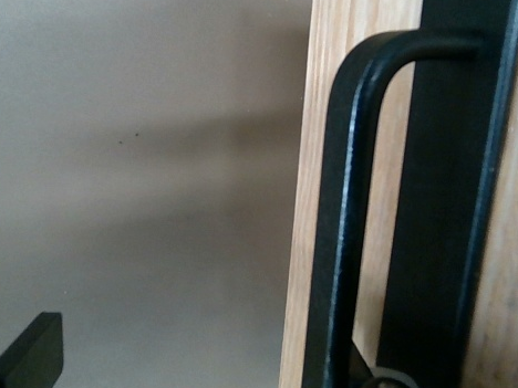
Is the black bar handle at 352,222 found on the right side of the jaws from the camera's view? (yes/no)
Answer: yes
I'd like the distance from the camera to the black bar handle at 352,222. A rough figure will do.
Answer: 96 mm
